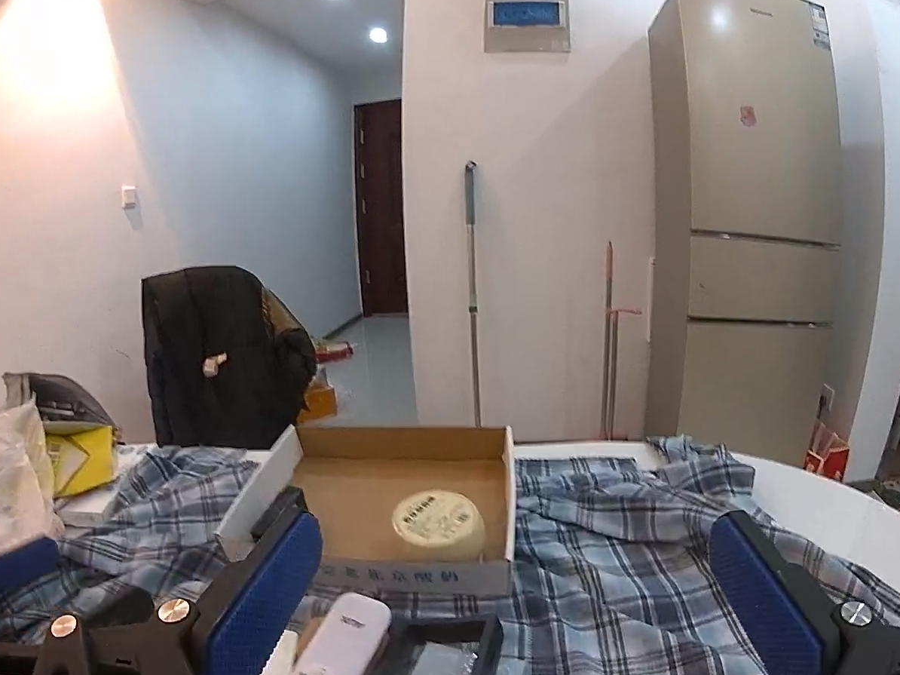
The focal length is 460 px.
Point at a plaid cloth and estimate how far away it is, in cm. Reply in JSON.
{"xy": [627, 630], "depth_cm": 27.2}
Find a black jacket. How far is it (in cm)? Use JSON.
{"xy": [220, 358], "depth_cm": 131.2}
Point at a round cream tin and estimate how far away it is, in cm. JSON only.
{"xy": [439, 522], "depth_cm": 32.8}
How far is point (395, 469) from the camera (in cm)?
46.5
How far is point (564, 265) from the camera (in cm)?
169.2
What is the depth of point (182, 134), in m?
1.68
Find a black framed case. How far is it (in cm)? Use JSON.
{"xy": [439, 660], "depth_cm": 24.1}
